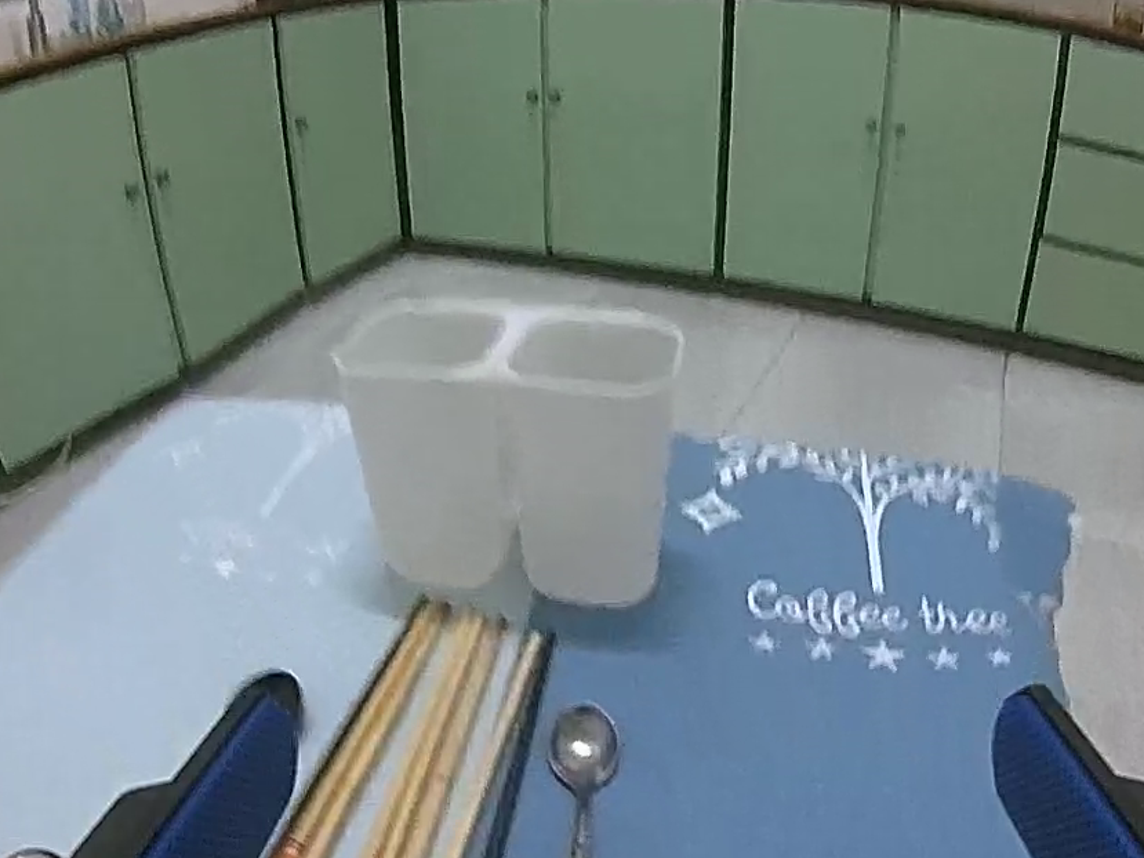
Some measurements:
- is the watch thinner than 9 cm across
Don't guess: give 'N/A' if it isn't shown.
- N/A
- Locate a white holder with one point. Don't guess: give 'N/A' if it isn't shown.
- <507, 460>
